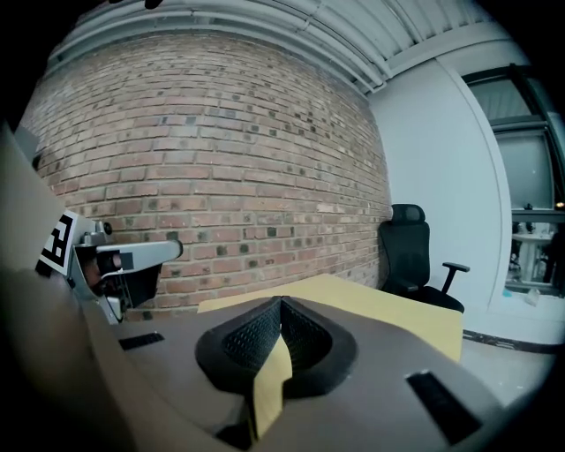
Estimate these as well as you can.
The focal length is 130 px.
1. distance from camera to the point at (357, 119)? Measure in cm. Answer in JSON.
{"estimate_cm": 88.2}
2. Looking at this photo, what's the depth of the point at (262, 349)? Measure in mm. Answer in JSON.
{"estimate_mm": 77}
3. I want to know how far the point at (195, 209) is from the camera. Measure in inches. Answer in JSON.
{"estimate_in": 16.5}
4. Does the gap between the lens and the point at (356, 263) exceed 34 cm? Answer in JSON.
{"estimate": true}
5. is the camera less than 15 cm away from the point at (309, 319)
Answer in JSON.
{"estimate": true}
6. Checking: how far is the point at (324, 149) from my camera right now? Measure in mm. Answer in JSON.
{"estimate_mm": 687}
